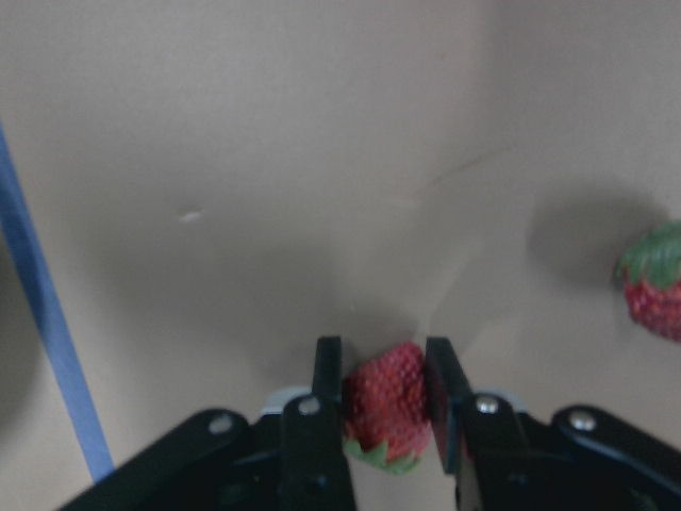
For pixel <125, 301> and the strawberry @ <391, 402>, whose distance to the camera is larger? Pixel <125, 301>
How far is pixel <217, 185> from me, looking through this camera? 17 centimeters
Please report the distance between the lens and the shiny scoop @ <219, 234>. Not in this picture
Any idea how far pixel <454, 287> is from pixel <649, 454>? 9 centimeters
